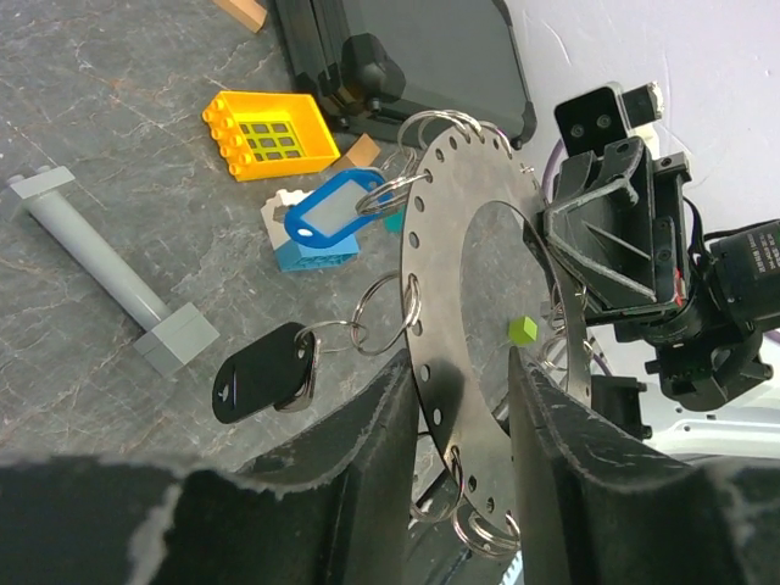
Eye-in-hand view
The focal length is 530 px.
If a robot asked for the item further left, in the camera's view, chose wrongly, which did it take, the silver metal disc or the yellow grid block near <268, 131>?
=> the silver metal disc
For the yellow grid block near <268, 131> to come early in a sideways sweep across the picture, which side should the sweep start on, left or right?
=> left
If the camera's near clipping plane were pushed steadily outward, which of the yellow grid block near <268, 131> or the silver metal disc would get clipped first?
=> the silver metal disc
